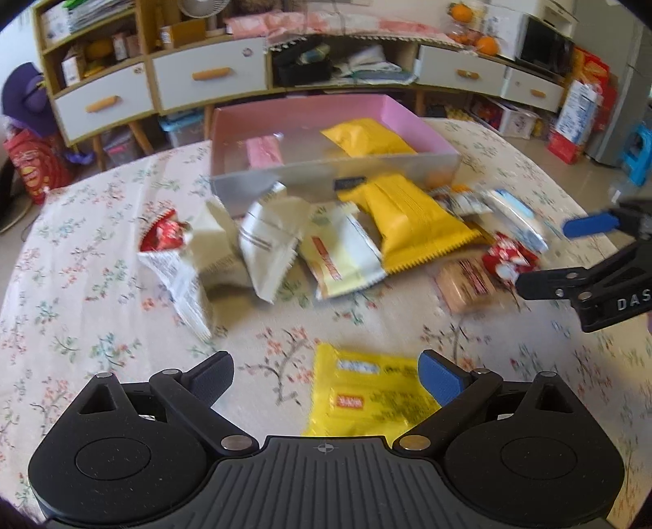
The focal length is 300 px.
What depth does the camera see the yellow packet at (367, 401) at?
14.9 cm.
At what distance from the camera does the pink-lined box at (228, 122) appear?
35.3 cm.
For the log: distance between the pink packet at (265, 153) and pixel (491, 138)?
39.0 cm.
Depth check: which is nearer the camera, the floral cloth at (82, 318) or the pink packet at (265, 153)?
The floral cloth.
